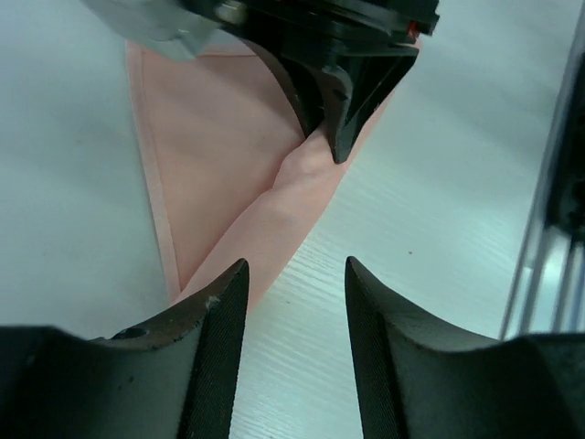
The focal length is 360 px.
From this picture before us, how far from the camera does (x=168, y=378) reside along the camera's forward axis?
0.200 feet

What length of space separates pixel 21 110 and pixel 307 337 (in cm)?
21.9

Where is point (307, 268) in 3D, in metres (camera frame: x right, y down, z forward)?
(0.007, 0.031, 0.235)

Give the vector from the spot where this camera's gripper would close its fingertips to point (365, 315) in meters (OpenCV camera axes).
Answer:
(0.021, 0.009, -0.046)

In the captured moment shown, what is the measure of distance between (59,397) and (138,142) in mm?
208

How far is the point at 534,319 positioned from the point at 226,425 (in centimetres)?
26.4

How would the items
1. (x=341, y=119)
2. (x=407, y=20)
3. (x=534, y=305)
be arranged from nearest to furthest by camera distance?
(x=407, y=20) → (x=341, y=119) → (x=534, y=305)

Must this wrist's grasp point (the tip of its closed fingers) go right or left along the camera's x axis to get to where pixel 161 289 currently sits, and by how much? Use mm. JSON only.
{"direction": "left", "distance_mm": 78}

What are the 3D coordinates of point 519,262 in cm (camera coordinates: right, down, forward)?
(17.6, 3.2, 28.1)

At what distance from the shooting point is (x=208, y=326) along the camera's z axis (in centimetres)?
8.6

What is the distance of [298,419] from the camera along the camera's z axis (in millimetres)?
215

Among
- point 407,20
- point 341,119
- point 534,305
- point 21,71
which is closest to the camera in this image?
point 407,20

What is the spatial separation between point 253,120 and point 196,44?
148 millimetres

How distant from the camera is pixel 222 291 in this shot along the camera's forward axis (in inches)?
4.20

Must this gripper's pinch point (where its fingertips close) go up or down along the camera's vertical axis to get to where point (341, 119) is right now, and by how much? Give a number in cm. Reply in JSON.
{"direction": "up", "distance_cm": 7.3}

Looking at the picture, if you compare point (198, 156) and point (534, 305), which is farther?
point (534, 305)

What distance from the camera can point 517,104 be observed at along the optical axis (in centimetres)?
31.4

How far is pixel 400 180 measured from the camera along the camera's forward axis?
0.875 feet

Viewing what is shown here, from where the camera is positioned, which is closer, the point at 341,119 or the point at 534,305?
the point at 341,119

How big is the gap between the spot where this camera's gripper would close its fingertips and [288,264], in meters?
0.084

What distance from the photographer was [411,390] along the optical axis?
60 mm

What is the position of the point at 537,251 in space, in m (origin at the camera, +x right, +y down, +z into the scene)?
(0.195, 0.024, 0.287)

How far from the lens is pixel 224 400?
104 millimetres

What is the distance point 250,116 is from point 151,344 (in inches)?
8.01

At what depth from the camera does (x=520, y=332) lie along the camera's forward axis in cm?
26.8

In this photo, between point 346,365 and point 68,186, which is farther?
point 346,365

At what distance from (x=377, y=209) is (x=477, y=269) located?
0.092 metres
